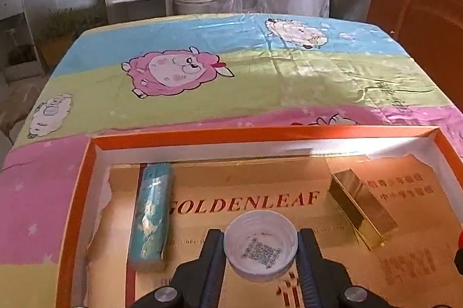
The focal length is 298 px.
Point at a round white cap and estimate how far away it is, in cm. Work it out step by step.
Location: (261, 247)
Edges: (261, 210), (261, 282)
Size in pixels = 282 - 210 = 72 px
Physical size ~ 3.1 cm
Depth = focal length * physical size / size in pixels = 298 * 3.1 / 72 = 12.8 cm
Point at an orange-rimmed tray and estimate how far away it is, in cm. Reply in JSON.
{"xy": [265, 133], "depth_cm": 22.1}
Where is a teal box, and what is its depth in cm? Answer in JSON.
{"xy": [151, 215], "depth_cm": 17.7}
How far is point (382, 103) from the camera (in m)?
0.32
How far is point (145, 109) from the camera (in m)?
0.27
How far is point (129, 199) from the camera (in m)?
0.20
